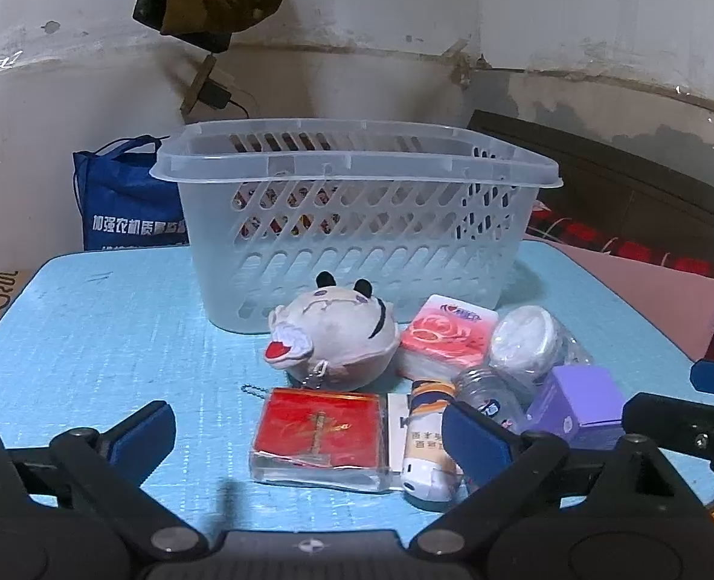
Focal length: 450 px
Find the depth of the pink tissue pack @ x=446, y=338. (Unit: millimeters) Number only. 278
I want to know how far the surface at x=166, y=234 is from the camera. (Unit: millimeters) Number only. 839
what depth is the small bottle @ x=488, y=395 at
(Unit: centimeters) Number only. 22.4
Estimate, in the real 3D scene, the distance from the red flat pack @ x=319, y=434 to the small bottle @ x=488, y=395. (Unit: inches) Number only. 3.5
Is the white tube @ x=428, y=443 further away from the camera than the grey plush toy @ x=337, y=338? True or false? False.
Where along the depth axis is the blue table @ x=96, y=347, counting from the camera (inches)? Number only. 11.0
